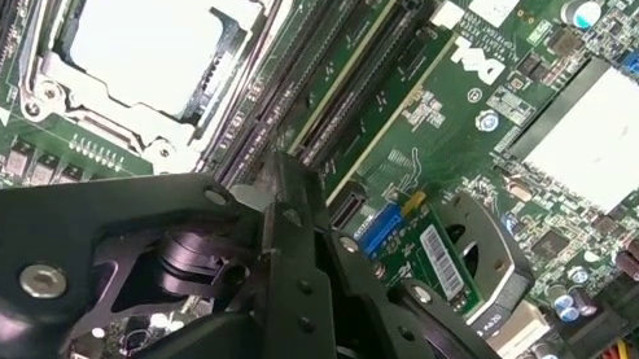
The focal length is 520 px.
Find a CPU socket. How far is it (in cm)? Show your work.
Location: (152, 26)
Edges: (40, 2), (260, 63)
Size in the image = sqrt((260 - 40)^2 + (63 - 2)^2) = 228 px
Physical size ≈ 7.7 cm
Distance from the camera = focal length * physical size / size in the image = 520 * 7.7 / 228 = 17.6 cm
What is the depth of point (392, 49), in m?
0.173
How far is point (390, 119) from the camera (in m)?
0.162
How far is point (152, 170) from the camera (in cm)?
20.6
